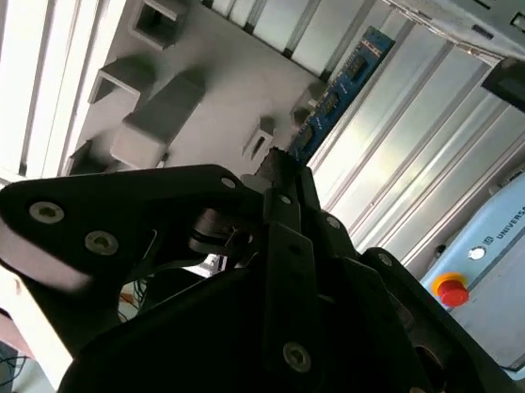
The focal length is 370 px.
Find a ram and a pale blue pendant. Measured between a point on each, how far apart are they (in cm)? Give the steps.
Ram: at (341, 93), depth ≈ 15.0 cm
Pale blue pendant: at (515, 253), depth ≈ 38.8 cm
Difference in the image plane ≈ 25.5 cm
Depth difference = 38.8 - 15.0 = 23.8 cm
Distance = √(difference in the image plane² + depth difference²) = √(25.5² + 23.8²) = 34.9 cm
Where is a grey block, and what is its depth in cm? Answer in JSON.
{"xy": [162, 118], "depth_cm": 25.5}
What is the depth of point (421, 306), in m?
0.11
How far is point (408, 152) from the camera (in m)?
0.37
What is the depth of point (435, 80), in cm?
33.1
